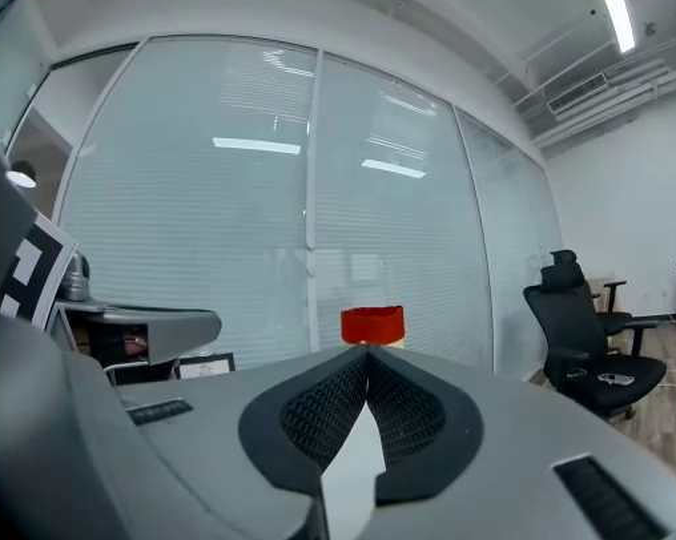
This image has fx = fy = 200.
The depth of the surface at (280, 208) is 0.725 metres.
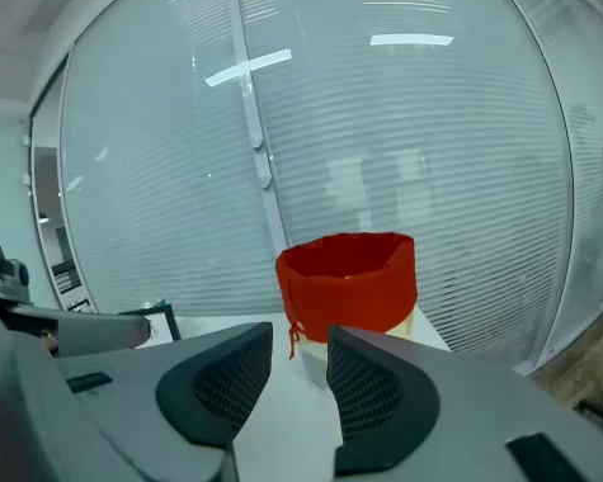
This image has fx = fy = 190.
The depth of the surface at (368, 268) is 0.305 metres.
